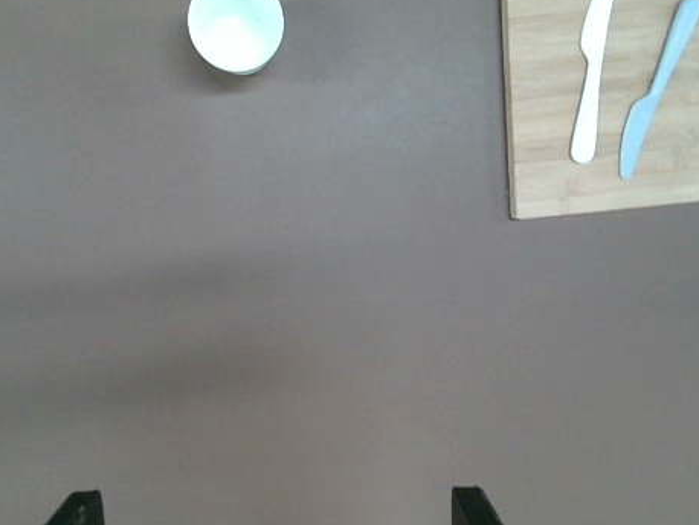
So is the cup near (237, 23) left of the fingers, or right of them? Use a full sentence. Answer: In the photo, the cup near (237, 23) is found to the left of the gripper.
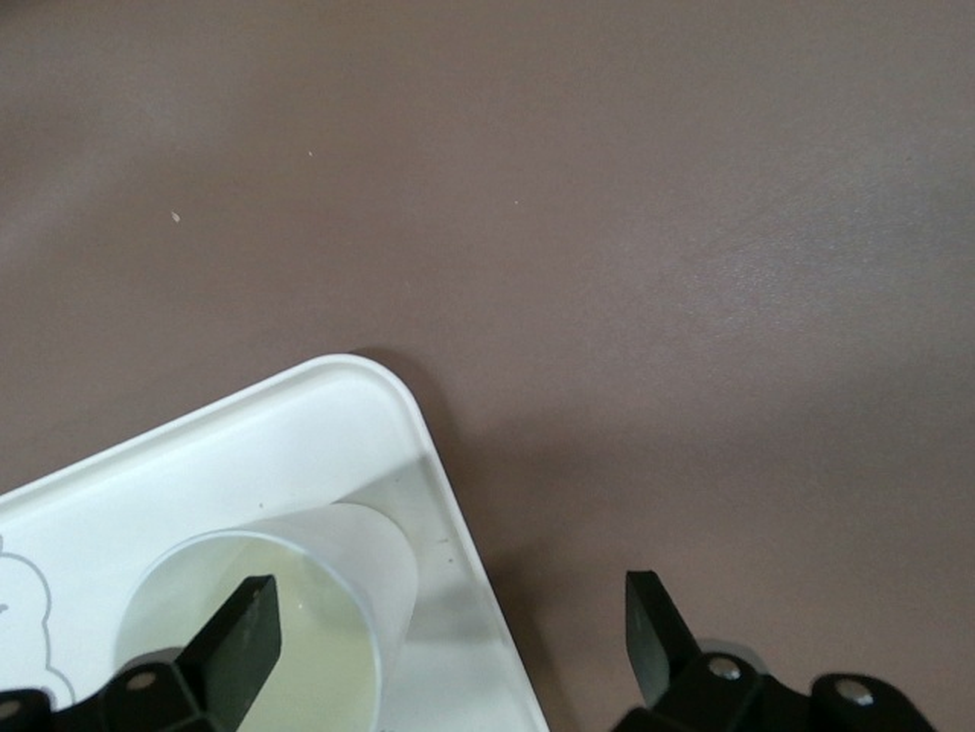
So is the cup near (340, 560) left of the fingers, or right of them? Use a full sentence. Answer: In the photo, the cup near (340, 560) is found to the left of the gripper.
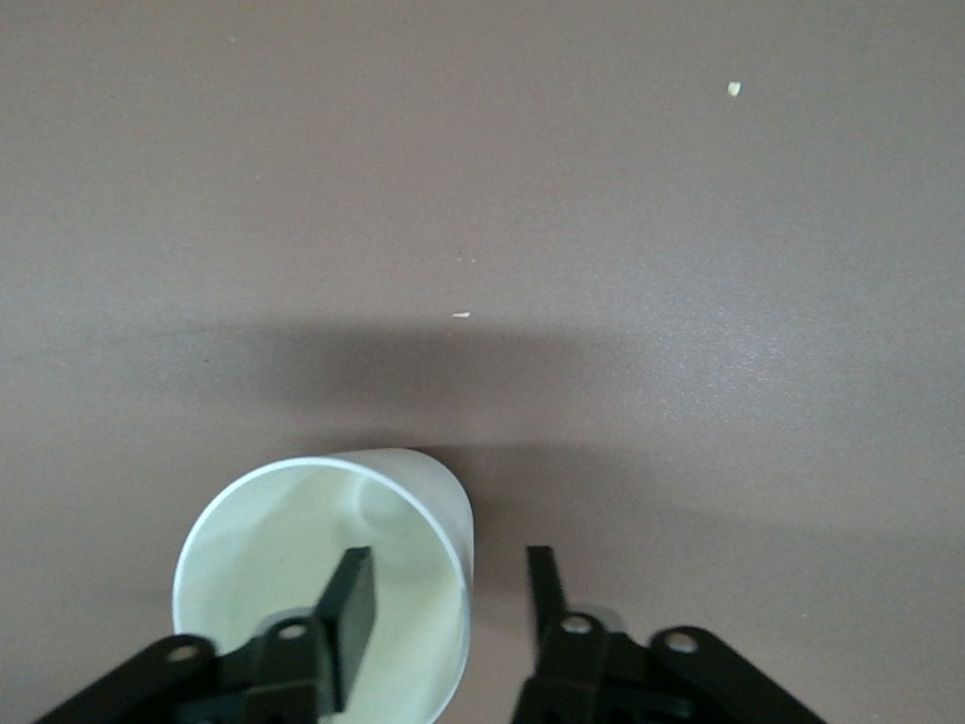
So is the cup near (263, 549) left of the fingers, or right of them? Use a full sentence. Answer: In the photo, the cup near (263, 549) is found to the left of the gripper.
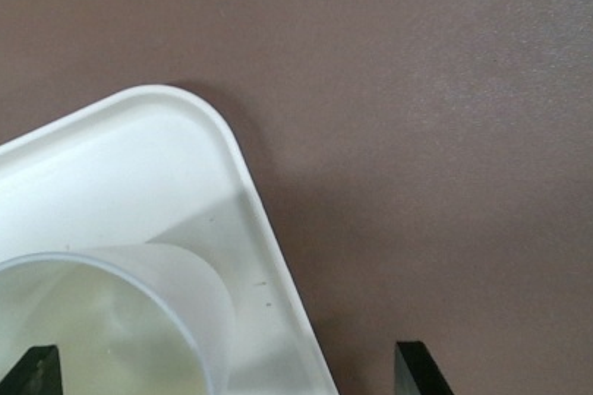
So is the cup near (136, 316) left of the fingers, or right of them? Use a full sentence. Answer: In the photo, the cup near (136, 316) is found to the left of the gripper.
